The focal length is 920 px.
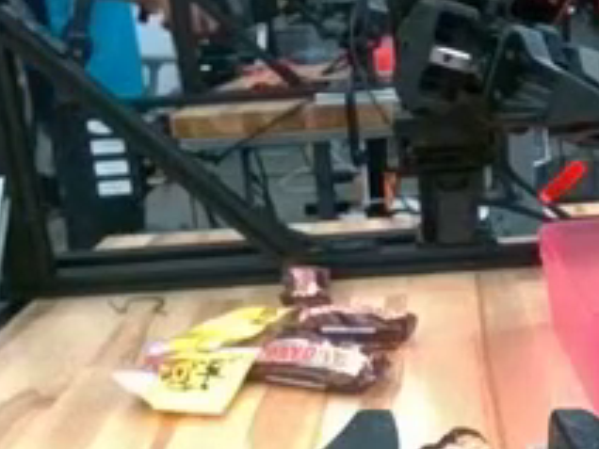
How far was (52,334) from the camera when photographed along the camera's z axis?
2.411ft

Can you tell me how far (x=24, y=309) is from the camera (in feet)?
2.675

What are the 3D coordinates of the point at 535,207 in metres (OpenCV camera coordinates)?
(0.207, -0.015, 0.791)

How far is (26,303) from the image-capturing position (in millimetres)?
830

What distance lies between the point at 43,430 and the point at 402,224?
38.0 centimetres

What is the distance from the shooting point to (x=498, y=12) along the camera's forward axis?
58.6cm

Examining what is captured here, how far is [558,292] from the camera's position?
0.548m

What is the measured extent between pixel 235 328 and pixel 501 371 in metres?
0.202

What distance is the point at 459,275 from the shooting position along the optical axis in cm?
74.0

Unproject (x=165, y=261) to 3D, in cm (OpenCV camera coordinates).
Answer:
(-11.7, 3.4, 84.7)

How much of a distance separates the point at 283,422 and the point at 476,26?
0.257m

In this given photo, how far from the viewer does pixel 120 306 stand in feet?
2.577

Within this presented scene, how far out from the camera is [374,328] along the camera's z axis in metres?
0.616

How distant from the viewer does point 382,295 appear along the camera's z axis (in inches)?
28.28

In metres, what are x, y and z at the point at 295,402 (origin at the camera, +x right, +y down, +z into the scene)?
(-0.001, 0.107, 0.550)
